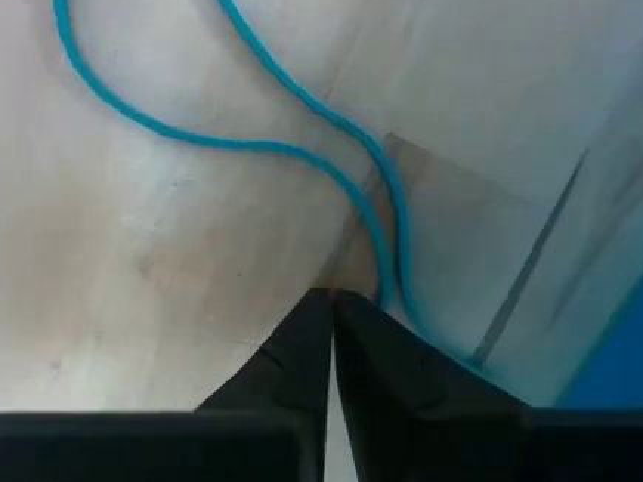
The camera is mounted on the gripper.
### Camera-to-point at (87, 11) range?
A) 17.9 centimeters B) 8.7 centimeters C) 2.1 centimeters D) 4.2 centimeters
B

### Is the point at (223, 126) nearer than 4 centimeters to the camera or not?
A) No B) Yes
A

### How far does the point at (84, 184) sit from the point at (223, 126)?
A) 3.0 centimeters B) 6.5 centimeters C) 14.1 centimeters D) 1.4 centimeters
A

